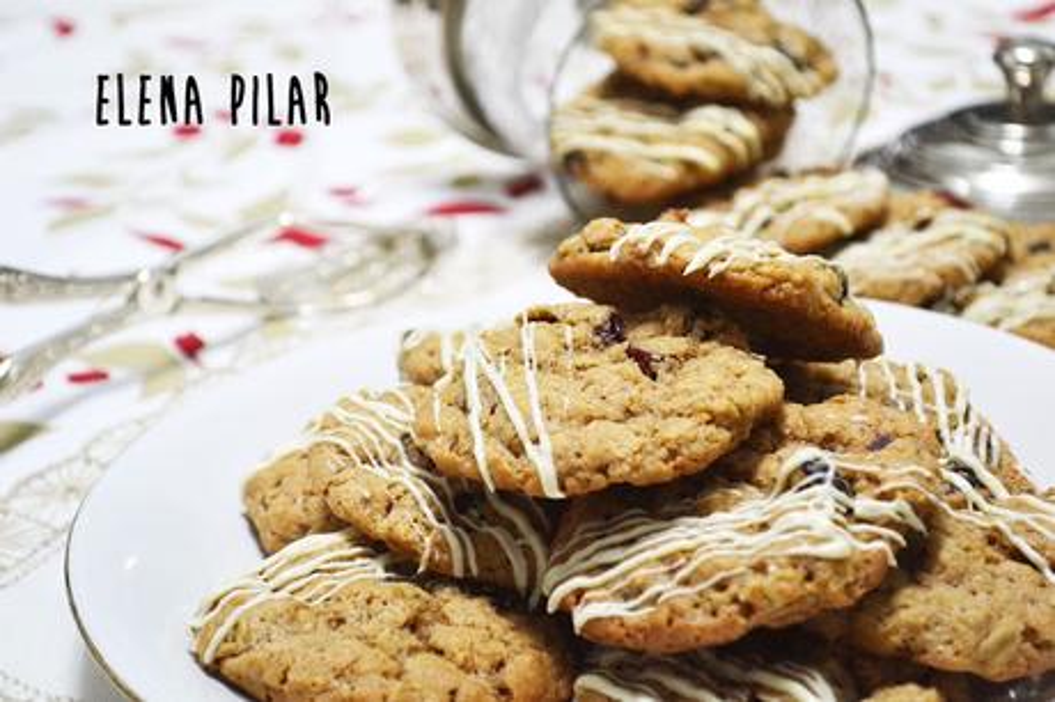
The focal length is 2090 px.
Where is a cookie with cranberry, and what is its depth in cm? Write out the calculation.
Position in the image: (746, 533)
Edge pixels: (549, 606), (934, 459)
Size in pixels = sqrt((934 - 549)**2 + (606 - 459)**2) = 412 px
Real size ~ 7.0 cm
Distance from the camera = focal length * real size / size in pixels = 2090 * 7.0 / 412 = 35.5 cm
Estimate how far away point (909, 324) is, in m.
0.454
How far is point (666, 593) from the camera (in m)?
0.347
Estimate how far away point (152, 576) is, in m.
0.393
